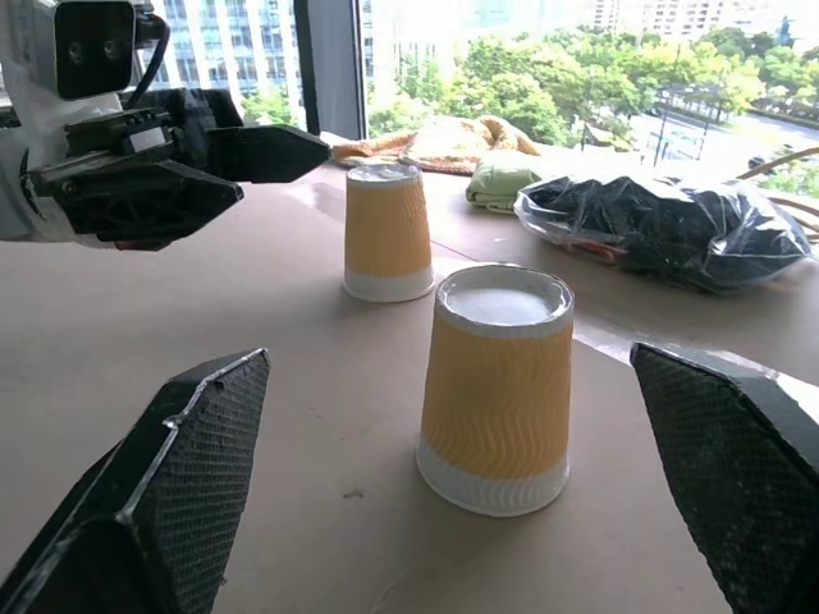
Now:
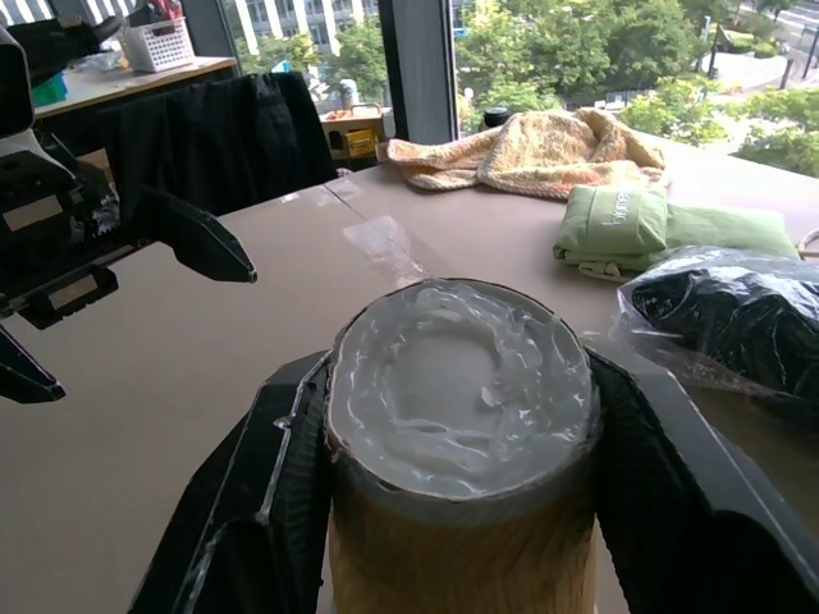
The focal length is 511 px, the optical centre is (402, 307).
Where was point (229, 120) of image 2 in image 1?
hidden
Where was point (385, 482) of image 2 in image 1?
moved
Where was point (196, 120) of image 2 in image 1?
hidden
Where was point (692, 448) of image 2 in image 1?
on the gripper
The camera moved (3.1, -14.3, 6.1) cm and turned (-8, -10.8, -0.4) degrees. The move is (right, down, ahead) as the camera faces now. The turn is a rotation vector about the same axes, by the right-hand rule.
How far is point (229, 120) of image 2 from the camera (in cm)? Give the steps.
In image 1: hidden, so can't triangulate
Estimated depth ≈ 95.4 cm
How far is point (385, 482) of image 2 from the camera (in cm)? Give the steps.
In image 1: it moved, so can't triangulate
Estimated depth ≈ 7.2 cm
